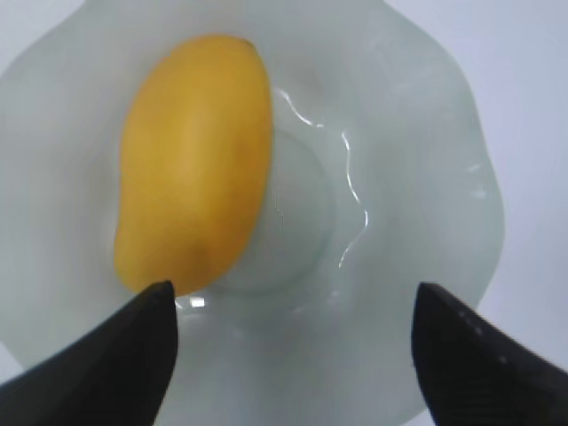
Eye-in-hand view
Is the gap between the camera and the surface at (72, 109) smaller than 9 centimeters?

Nope.

When you look at this photo, can you tell me which of the two, the surface at (91, 41) or the surface at (279, 358), is positioned farther away from the camera that took it? Answer in a sentence.

When the surface at (91, 41) and the surface at (279, 358) are compared by camera distance, the farther is the surface at (279, 358).

The surface at (382, 378) is how far from the camera? Tell me briefly.

The scene depth at the surface at (382, 378) is 23.6 centimeters.

So how far away from us is the surface at (493, 351) in this picture? Answer in a sentence.

The distance between the lens and the surface at (493, 351) is 8.3 centimeters.

Camera-to-surface at (264, 405) range? Answer in a sentence.

From the viewpoint of this photo, the surface at (264, 405) is 22.8 centimeters away.

